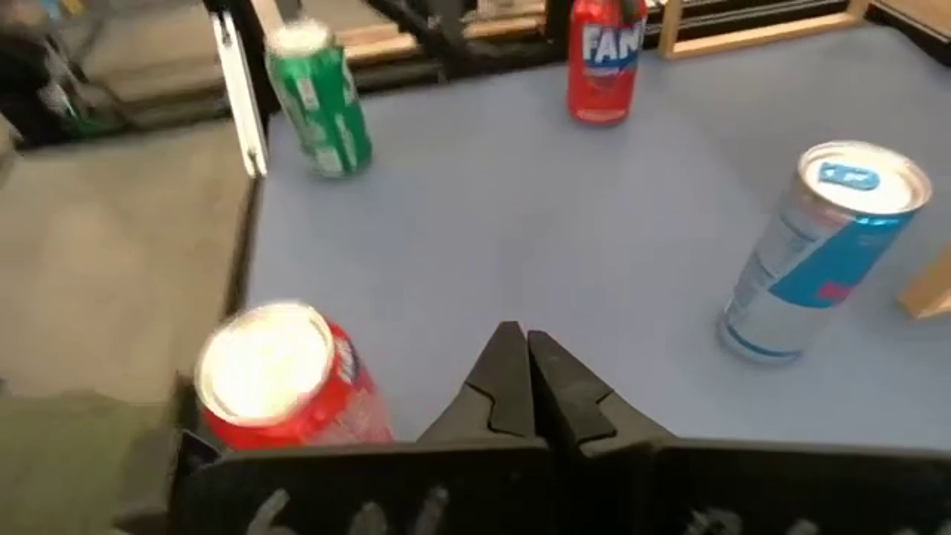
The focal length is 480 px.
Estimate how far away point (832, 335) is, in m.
0.318
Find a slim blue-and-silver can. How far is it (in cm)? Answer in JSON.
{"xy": [856, 195], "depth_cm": 21.6}
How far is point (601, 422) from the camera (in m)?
0.065
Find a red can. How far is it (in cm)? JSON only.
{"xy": [286, 388], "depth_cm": 18.7}
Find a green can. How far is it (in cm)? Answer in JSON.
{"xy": [312, 80], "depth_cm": 38.5}
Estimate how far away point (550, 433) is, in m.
0.079
